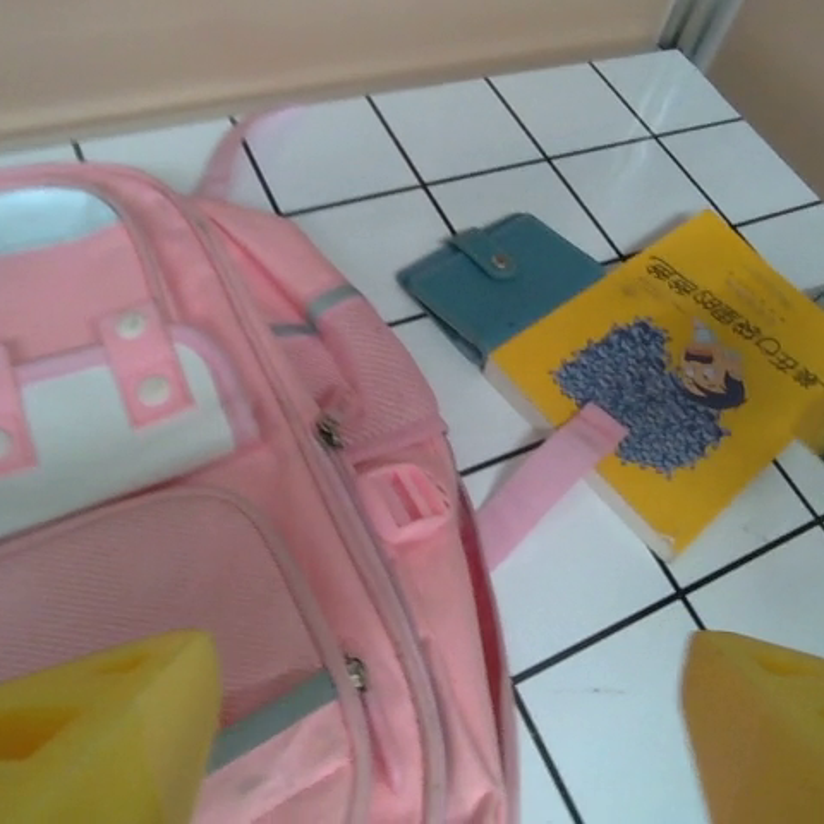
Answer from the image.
Q: Splitting the picture with one vertical line so the teal wallet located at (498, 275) and the yellow picture book land on different sides, which side gets the yellow picture book: left or right?
A: right
Q: Which piece, right or left, would the yellow picture book land in if the picture were sliced top to bottom at a point between the yellow picture book and the teal wallet?
A: right
